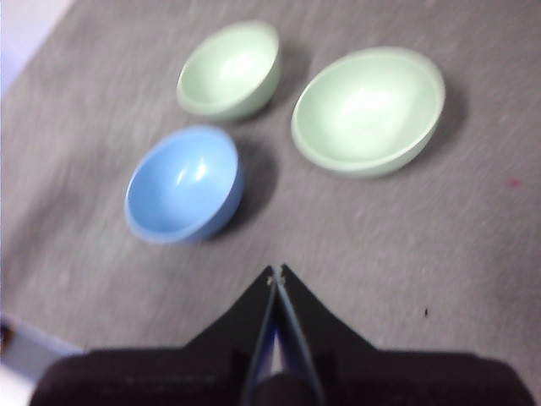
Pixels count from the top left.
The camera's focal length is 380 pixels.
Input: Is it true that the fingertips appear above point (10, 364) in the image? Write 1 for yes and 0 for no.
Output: 1
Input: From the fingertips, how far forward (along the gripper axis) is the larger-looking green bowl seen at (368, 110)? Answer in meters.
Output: 0.299 meters
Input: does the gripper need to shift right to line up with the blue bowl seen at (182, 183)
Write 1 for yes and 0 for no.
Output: 0
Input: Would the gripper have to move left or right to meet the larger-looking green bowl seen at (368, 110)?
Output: right
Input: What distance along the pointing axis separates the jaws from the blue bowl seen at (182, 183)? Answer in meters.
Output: 0.324 meters
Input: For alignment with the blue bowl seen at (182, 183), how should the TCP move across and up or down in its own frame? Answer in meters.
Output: left: 0.114 meters; down: 0.075 meters
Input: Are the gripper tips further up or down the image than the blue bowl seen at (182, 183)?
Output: down
